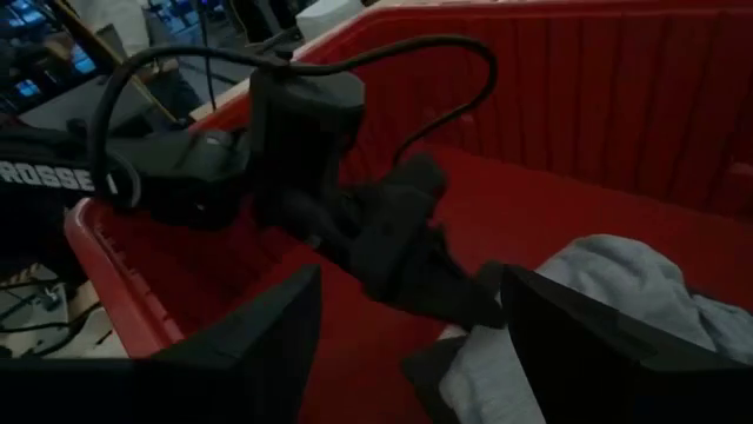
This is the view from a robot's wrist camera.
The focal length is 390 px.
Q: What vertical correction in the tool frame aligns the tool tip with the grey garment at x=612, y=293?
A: down 78 mm
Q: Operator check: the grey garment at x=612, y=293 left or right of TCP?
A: right
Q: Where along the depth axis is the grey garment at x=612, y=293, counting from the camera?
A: 246 mm
